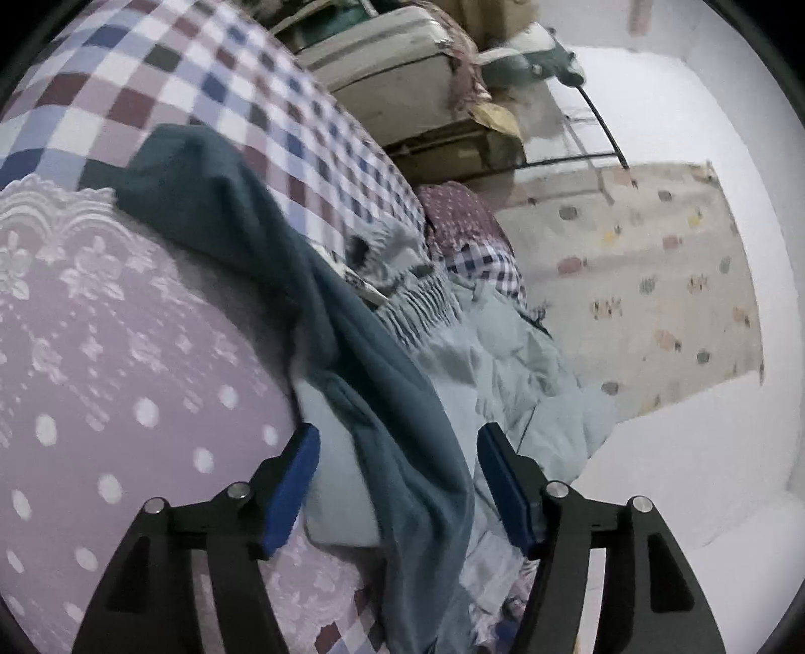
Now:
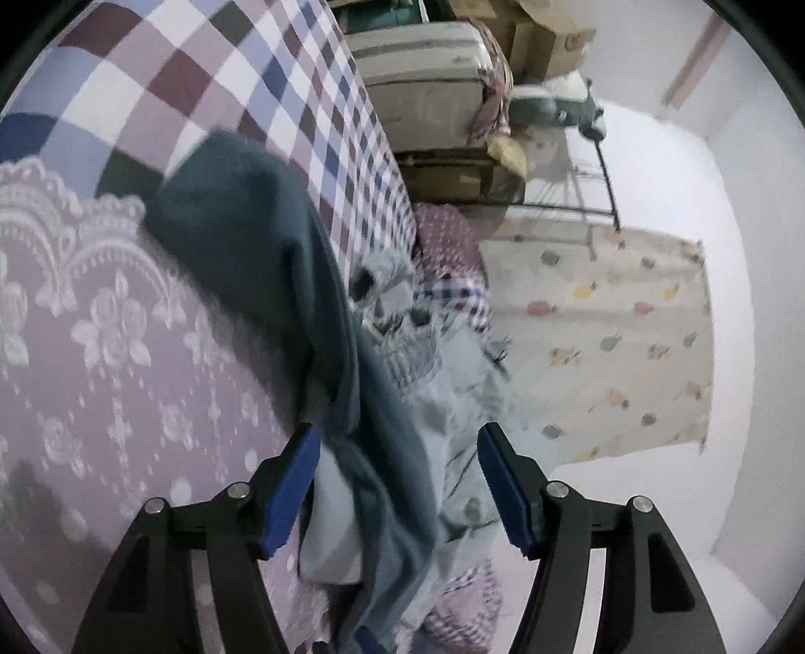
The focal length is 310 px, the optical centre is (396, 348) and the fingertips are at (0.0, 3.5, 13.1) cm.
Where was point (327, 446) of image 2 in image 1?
[311, 381]
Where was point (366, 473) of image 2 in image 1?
[358, 407]
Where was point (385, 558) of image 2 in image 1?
[396, 506]
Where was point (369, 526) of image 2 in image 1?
[369, 466]
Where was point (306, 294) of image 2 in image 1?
[253, 233]
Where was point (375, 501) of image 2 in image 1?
[374, 437]
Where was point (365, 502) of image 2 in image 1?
[363, 439]
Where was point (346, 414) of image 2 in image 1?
[320, 344]
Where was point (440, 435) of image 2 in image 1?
[469, 386]
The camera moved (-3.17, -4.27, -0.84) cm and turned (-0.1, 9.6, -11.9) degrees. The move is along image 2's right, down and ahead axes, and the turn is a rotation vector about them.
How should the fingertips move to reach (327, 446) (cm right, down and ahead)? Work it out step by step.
Same point in image 1: (311, 381)
Lens distortion: small
With the camera's turn undone = (311, 381) rotated by (0.1, -9.6, 11.9) degrees = (247, 358)
Shift in y = 358 − 446 = -88 px
Pixels from centre = 358 − 348 = 10 px
Depth = (focal length × move down − pixels from centre × move ahead) ÷ shift = (310 × (-4.27) − 10 × (-0.84)) ÷ (-88) = (-1323.7 − (-8.4)) ÷ (-88) = -1315.3 ÷ (-88) = 14.9 cm
Right of the camera ≈ -3.5 cm
Down from the camera ≈ 5.0 cm
From the fingertips = (right, down, depth) − fingertips = (-3.5, 5.0, 14.9) − (0.0, 3.5, 13.1) = (-3.5, 1.5, 1.8) cm
Would closing now pinch that exact spot? no
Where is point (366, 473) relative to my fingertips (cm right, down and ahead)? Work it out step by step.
Same point in image 1: (358, 407)
Lens distortion: too large to triangulate
Depth by eye ≈ 14.5 cm
Right of the camera ≈ -1.5 cm
Down from the camera ≈ 6.2 cm
From the fingertips = (right, down, depth) − fingertips = (-1.5, 6.2, 14.5) − (0.0, 3.5, 13.1) = (-1.5, 2.7, 1.4) cm
Would closing now pinch that exact spot? no
